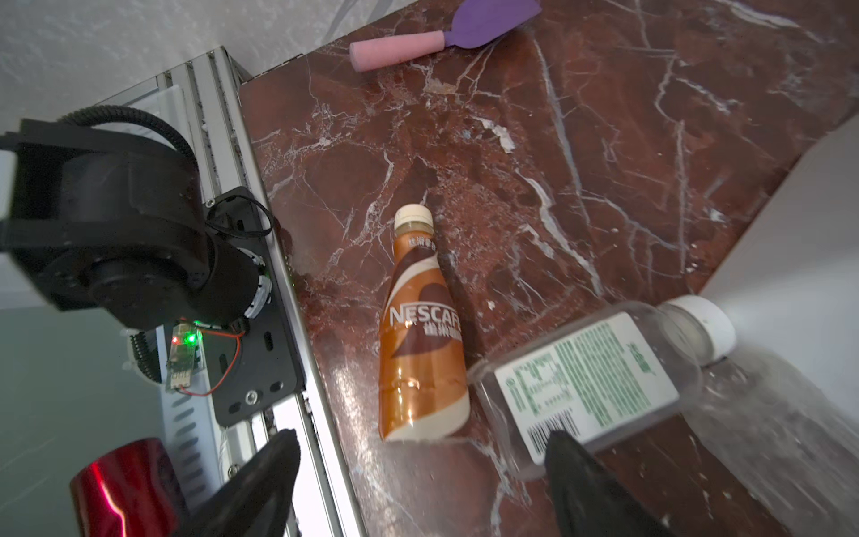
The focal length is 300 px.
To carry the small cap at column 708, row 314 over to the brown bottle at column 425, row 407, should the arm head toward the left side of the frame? Yes
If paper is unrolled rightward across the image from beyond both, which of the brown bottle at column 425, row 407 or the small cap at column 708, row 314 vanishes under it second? The small cap
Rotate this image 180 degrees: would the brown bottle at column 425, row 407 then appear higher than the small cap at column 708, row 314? Yes
